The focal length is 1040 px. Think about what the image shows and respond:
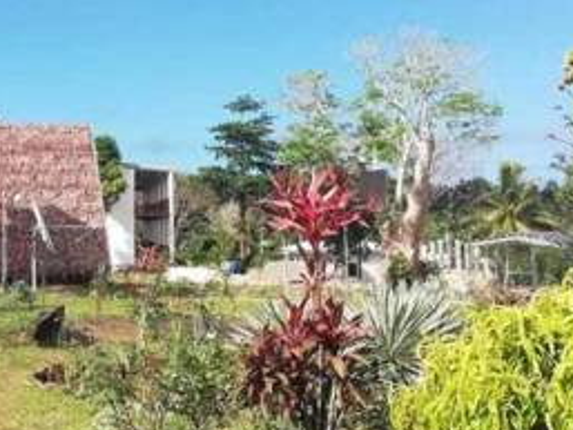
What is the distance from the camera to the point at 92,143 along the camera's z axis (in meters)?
35.2

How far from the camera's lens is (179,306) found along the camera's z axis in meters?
18.6

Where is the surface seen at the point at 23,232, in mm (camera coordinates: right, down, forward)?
(-8380, 603, 32558)

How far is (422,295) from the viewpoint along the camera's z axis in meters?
7.06

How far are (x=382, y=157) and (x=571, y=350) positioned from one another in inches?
1797

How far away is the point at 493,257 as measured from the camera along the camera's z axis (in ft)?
125

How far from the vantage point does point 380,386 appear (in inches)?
268

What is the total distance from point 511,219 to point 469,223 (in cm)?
380

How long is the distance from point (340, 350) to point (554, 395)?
275 cm

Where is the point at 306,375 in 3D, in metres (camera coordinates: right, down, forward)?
(0.10, 0.92, 6.20)

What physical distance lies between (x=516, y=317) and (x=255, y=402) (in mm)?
2808

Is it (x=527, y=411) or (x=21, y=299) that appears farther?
(x=21, y=299)

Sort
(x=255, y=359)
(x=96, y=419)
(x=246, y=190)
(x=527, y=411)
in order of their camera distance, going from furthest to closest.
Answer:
1. (x=246, y=190)
2. (x=96, y=419)
3. (x=255, y=359)
4. (x=527, y=411)

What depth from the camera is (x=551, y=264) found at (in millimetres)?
36868

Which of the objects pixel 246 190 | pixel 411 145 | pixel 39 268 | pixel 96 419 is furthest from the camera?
pixel 246 190

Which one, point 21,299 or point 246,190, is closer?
point 21,299

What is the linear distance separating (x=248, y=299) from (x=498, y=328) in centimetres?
2031

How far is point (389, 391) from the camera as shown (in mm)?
6588

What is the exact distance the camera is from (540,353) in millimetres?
3664

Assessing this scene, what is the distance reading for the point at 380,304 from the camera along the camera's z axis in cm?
701

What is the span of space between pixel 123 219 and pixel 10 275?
21905mm

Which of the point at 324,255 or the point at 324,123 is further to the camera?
the point at 324,123

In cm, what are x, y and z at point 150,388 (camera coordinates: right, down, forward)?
(-105, 133, 804)
